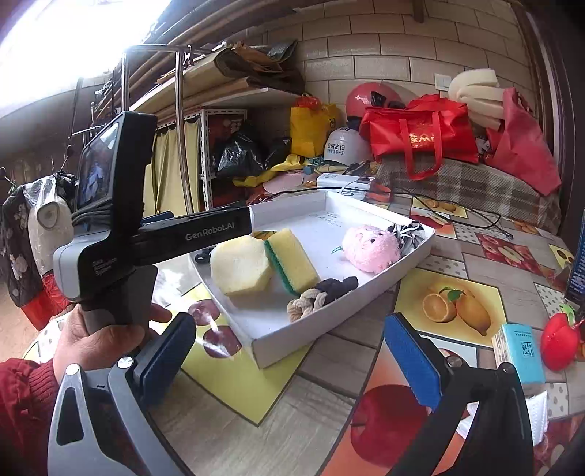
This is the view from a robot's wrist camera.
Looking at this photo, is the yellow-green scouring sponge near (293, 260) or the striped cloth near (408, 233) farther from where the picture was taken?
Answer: The striped cloth.
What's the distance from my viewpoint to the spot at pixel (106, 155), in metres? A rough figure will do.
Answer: 0.09 metres.
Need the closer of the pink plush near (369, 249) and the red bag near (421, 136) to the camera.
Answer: The pink plush.
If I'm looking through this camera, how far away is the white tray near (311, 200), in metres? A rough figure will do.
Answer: 0.44 metres.
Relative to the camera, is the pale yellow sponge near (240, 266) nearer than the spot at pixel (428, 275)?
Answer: Yes.
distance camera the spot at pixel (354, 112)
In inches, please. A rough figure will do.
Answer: 29 inches.
